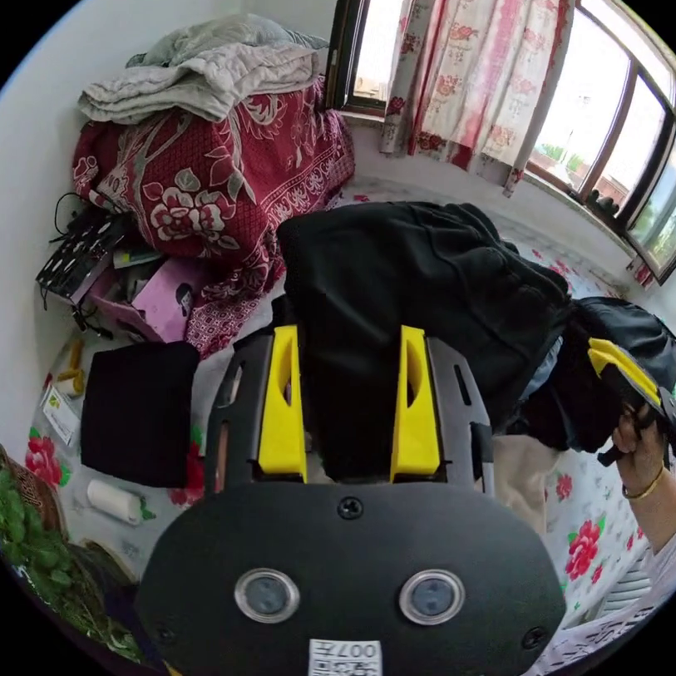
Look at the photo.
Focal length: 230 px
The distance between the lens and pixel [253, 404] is 8.0 centimetres.
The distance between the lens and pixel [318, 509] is 4.8 centimetres.
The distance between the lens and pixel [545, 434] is 29.5 centimetres.
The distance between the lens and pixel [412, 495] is 4.9 centimetres.
